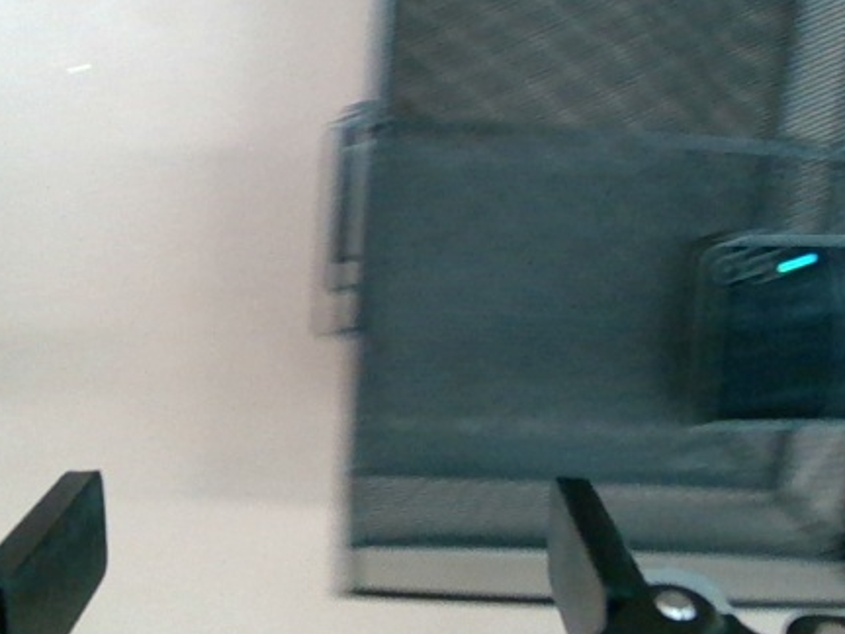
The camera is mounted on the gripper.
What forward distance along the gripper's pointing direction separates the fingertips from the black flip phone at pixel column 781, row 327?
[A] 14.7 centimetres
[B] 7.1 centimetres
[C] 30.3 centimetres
[A]
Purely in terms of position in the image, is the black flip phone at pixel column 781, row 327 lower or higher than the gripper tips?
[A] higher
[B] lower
[A]
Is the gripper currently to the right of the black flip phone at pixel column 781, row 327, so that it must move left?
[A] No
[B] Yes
[A]
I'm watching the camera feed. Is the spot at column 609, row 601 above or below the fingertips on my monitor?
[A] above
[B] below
[B]
